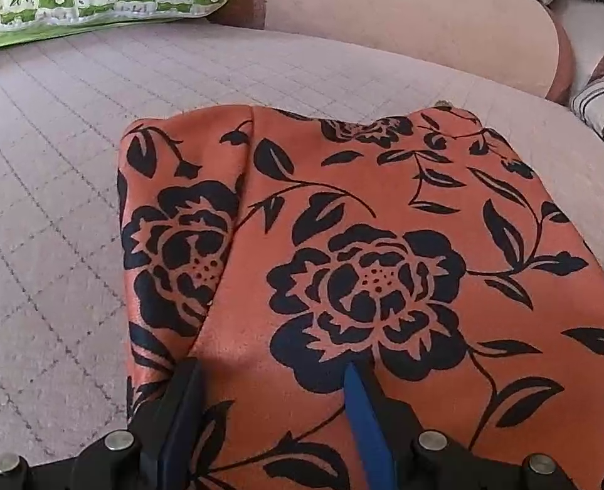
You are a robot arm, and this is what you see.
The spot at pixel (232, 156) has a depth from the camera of 0.167 metres.
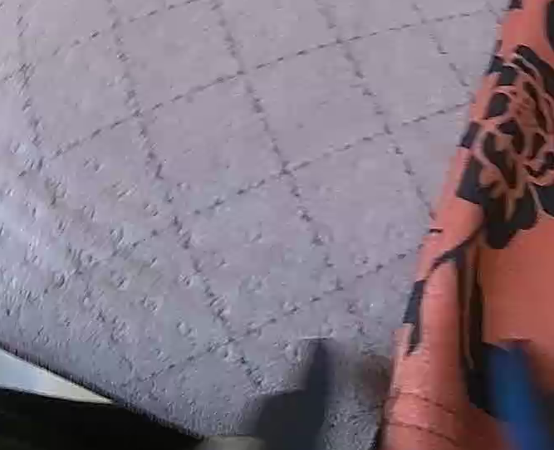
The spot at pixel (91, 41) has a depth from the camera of 0.156 metres.
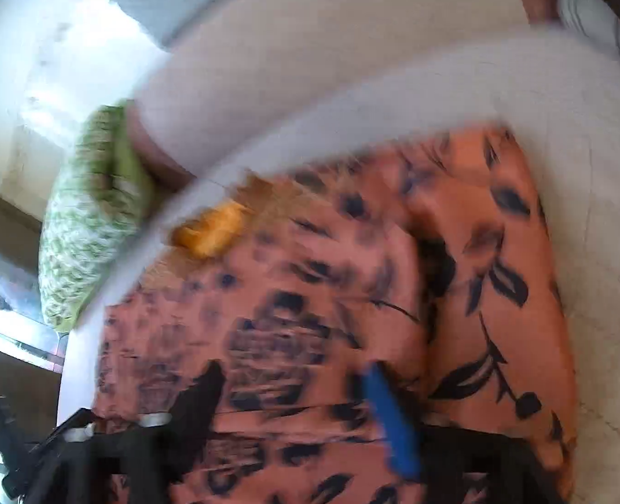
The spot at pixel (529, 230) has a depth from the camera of 0.109 metres.
